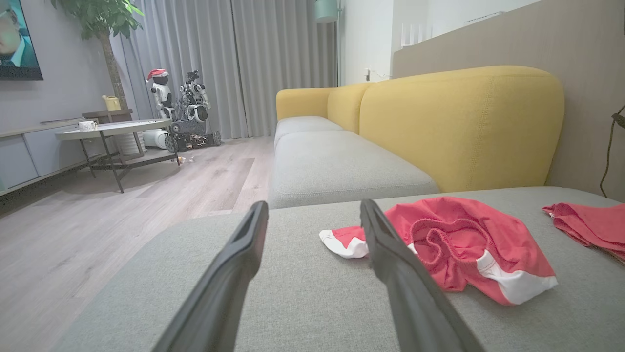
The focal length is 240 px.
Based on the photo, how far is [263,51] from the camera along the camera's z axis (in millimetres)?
3393

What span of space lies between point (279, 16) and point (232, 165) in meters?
2.393

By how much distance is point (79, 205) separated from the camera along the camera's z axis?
5.015ft

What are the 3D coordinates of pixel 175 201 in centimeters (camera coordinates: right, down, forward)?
(-89.8, 9.6, 155.2)

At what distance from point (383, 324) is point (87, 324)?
1.202ft

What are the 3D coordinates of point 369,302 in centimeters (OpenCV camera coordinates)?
(6.9, 13.9, 28.5)

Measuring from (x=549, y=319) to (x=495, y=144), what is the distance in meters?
0.568

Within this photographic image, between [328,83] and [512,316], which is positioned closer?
[512,316]

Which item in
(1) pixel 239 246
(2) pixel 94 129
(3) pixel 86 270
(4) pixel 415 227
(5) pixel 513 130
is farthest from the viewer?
(2) pixel 94 129

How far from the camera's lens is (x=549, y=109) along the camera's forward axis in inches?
25.61

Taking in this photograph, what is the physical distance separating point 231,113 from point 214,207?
8.484ft

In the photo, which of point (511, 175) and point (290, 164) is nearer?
point (511, 175)

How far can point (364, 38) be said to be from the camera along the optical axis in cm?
233.8

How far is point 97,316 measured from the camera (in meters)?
0.299

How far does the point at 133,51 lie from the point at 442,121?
4102 millimetres

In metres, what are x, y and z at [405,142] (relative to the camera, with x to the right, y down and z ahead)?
(0.417, -0.199, 1.066)

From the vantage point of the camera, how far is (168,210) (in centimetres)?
143.1

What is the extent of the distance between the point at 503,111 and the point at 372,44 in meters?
1.860

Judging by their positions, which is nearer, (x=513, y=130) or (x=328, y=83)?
(x=513, y=130)

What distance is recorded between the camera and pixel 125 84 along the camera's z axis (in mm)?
3141

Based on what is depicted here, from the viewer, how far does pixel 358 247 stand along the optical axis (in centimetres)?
33.6

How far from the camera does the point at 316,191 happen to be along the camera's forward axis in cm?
73.7

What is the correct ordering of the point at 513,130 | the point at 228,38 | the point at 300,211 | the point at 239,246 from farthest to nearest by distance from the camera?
the point at 228,38
the point at 513,130
the point at 300,211
the point at 239,246
